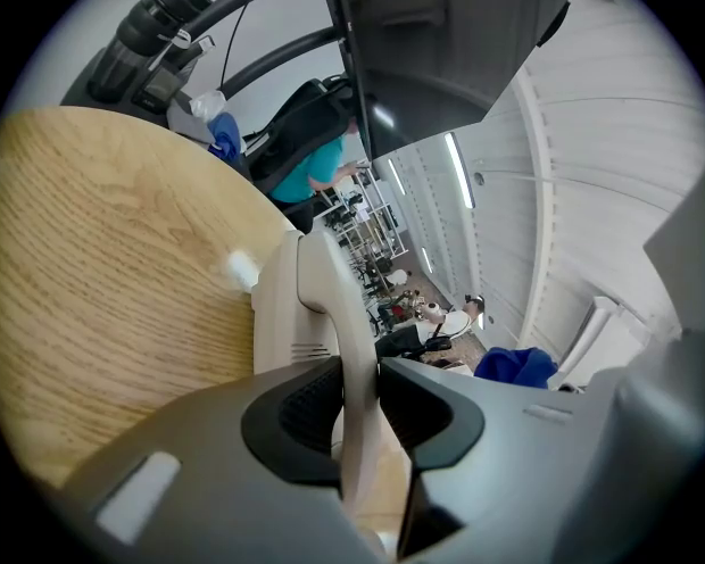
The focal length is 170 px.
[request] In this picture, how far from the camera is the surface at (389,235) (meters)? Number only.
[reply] 4.33
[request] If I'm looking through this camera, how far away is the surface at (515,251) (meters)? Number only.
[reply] 2.04
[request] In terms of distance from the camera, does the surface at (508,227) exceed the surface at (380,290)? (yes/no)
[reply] no
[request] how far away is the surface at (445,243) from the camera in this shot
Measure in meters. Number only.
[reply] 4.15
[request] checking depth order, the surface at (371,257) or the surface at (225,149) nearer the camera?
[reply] surface at (225,149)
